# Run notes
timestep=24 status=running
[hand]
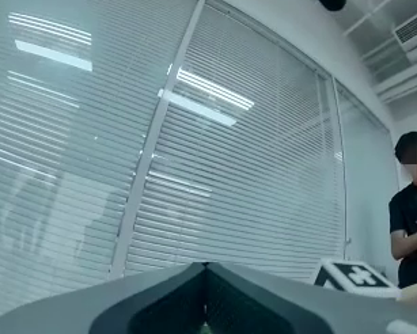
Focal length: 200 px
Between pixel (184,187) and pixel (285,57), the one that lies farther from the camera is pixel (285,57).
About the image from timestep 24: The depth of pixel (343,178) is forty-three inches.
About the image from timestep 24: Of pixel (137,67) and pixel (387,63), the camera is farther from pixel (387,63).
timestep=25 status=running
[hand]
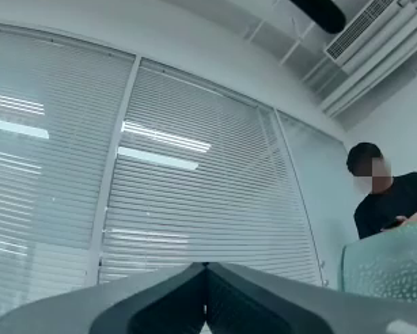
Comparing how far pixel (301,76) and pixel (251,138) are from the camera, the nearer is pixel (251,138).
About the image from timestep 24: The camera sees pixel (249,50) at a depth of forty inches.
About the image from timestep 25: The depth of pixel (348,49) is sixty-three inches.
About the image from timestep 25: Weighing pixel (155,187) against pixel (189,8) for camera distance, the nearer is pixel (155,187).
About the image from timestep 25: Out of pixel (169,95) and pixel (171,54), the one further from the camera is pixel (171,54).
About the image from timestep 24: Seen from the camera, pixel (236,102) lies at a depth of thirty-four inches.
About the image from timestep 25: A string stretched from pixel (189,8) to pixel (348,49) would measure sixty-seven inches.
